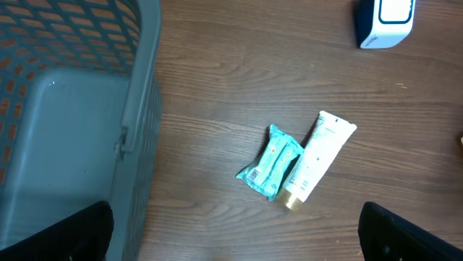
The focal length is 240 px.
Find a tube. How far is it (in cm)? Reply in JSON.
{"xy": [333, 130], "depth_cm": 46.1}
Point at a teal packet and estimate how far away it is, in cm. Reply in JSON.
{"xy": [261, 175], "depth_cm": 44.2}
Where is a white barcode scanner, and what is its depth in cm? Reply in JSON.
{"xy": [385, 15], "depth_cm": 46.7}
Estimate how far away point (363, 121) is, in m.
0.506
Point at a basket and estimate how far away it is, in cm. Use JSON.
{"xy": [81, 95], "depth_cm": 45.0}
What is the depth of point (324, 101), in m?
0.503
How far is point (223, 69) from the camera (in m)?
0.490
